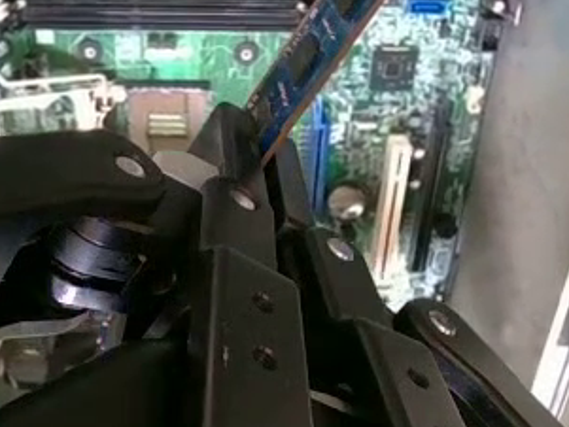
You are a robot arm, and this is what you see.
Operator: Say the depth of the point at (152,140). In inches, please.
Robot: 14.8
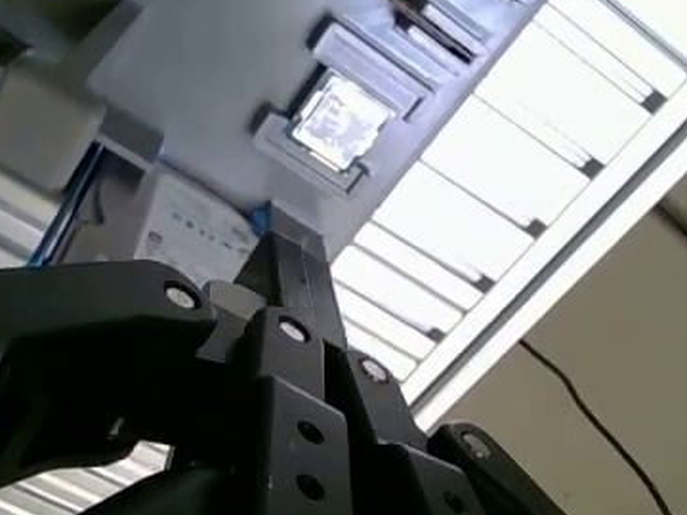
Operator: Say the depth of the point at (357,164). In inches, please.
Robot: 14.2
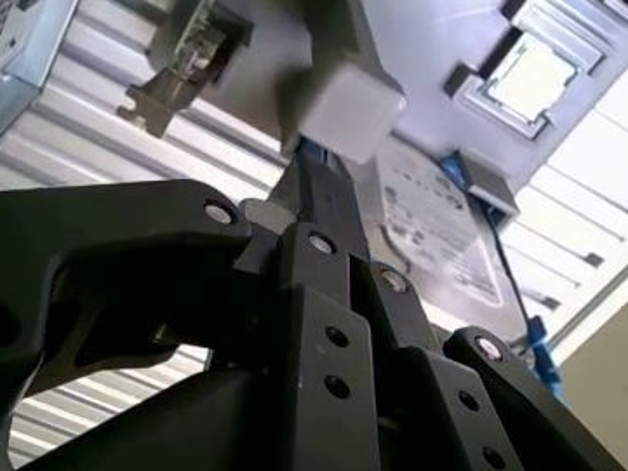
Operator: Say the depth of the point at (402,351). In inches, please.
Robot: 4.1
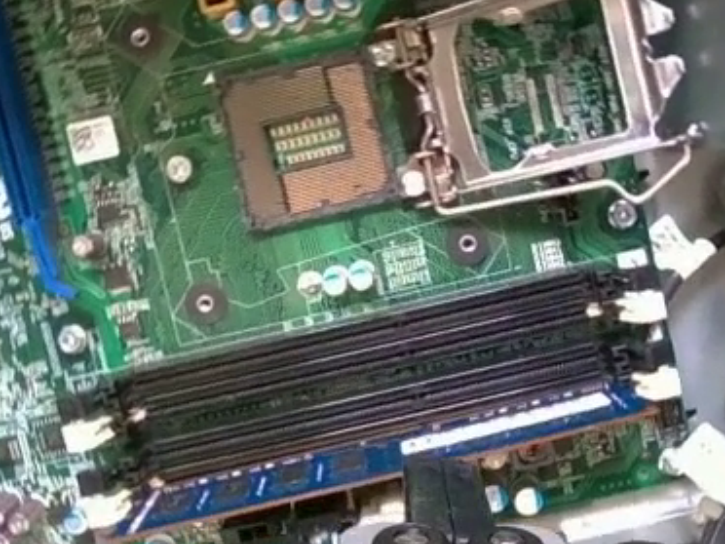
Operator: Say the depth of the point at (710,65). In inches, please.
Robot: 6.6
